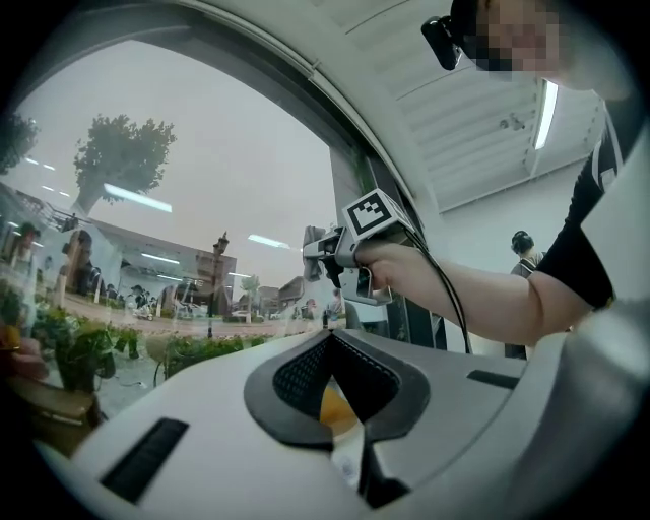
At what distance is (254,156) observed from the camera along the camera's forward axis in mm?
560

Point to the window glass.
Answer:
[151,254]

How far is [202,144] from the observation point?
0.396 metres

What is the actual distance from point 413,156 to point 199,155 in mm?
1745

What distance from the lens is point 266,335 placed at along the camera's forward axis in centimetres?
46.3

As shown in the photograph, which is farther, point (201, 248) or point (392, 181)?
point (392, 181)

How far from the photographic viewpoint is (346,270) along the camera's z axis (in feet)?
0.752

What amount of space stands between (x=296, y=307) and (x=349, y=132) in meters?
1.325

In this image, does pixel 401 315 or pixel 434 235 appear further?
pixel 434 235

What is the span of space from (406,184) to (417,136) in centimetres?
54.7

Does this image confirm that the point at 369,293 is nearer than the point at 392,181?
Yes

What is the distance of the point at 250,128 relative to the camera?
550 millimetres

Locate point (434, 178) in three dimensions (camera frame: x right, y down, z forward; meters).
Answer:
(1.491, -1.105, 1.741)

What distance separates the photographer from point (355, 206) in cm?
21.8

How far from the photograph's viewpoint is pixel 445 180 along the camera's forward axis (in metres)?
1.754

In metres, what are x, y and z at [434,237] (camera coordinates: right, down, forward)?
(1.216, -0.232, 1.528)

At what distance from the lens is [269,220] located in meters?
0.575

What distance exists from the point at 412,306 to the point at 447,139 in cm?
187.8
